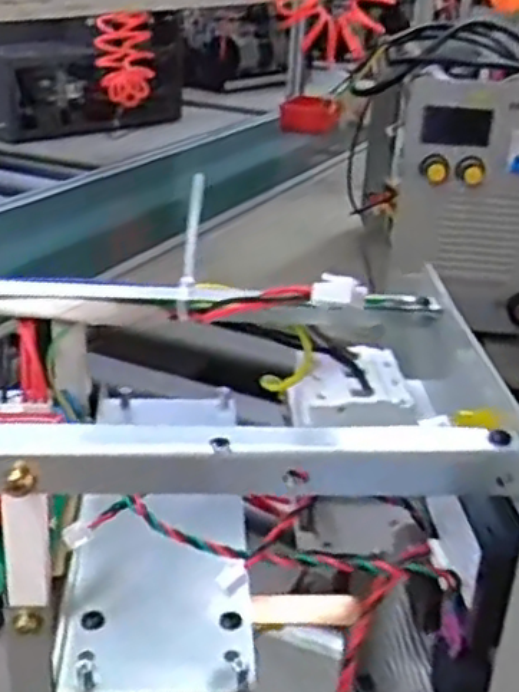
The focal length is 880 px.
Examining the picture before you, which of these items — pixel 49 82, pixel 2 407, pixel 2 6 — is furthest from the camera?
pixel 49 82

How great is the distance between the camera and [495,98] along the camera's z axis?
100.7 cm

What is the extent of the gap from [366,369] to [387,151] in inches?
42.33

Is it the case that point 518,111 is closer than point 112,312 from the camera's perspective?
No

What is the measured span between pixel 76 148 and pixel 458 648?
185.8 cm

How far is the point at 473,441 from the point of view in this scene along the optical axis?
11.08 inches

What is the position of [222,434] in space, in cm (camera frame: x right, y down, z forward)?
(-1.1, 2.7, 26.9)

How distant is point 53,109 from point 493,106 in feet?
4.88

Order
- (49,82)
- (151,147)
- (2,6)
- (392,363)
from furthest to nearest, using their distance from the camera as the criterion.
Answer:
(49,82) > (151,147) > (2,6) > (392,363)

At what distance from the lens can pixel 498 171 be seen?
40.49 inches

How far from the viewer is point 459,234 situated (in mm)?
1048

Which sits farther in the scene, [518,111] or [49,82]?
[49,82]

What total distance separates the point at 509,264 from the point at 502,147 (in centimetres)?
14.2

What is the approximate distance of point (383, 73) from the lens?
4.424 feet

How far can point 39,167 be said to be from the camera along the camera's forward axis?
75.52 inches

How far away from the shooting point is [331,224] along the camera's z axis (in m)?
1.53

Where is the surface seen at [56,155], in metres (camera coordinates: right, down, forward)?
(-0.449, -0.421, 1.973)

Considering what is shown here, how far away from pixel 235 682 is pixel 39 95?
2.10 m

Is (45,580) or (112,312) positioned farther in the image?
(112,312)

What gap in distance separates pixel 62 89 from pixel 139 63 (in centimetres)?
39.7

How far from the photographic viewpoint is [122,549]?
1.109 ft

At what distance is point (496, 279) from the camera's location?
1072mm

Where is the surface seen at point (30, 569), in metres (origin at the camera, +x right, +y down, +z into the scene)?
(-0.071, 0.070, 0.276)
